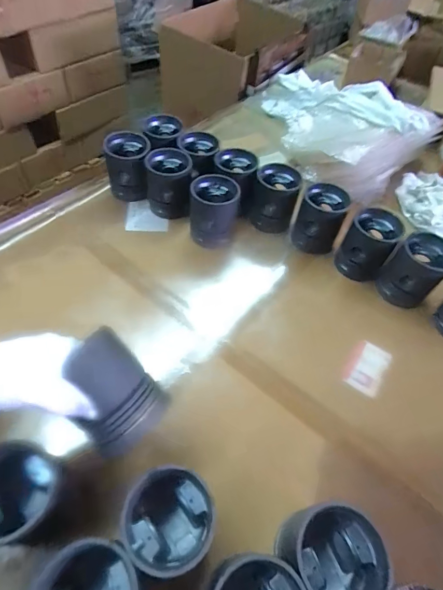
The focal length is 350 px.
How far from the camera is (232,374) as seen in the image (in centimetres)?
55.3

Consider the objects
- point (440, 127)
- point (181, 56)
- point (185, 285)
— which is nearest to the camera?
point (185, 285)

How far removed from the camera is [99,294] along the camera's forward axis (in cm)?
64.5

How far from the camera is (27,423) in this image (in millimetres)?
411

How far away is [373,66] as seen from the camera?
117.8 cm

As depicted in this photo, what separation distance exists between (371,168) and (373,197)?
0.082 metres

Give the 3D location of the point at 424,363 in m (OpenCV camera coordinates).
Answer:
(0.352, 0.118, 0.599)

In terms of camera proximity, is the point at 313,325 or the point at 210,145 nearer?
the point at 313,325

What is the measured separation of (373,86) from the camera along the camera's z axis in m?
0.858

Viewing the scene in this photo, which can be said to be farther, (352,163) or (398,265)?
(352,163)

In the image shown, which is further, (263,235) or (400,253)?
(263,235)

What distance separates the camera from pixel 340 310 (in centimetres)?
62.3

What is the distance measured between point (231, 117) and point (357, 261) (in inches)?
24.24

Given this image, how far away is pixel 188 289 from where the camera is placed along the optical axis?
2.194 ft

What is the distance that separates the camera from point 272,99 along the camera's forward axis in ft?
3.445

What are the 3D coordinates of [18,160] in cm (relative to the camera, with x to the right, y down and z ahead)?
(-103.3, -68.4, 176.1)

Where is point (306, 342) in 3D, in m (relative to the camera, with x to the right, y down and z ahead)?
(0.146, 0.082, 0.589)

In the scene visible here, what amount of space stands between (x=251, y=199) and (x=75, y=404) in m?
0.523

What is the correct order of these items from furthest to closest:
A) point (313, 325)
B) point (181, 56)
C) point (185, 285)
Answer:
point (181, 56), point (185, 285), point (313, 325)

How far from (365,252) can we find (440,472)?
367mm

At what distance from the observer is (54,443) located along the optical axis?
0.422 metres

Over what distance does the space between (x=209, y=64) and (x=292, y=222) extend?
65.2 centimetres

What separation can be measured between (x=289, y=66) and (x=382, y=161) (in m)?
0.729
